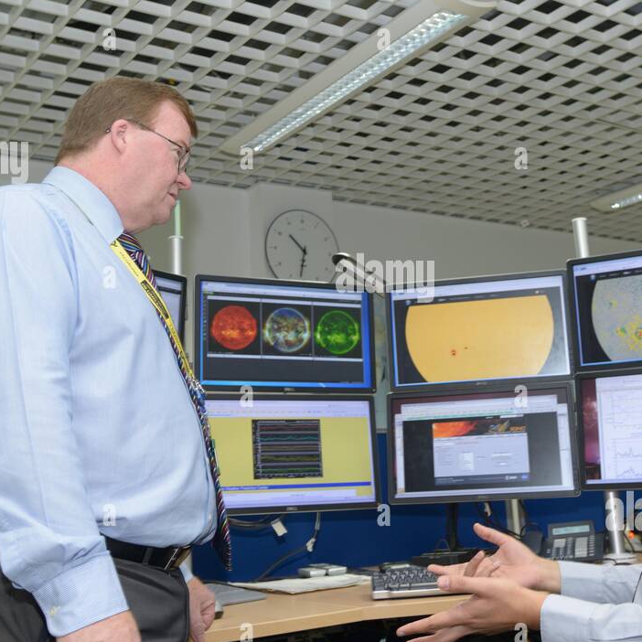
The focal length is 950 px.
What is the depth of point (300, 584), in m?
2.297
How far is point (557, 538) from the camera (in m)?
2.373
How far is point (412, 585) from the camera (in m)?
2.063
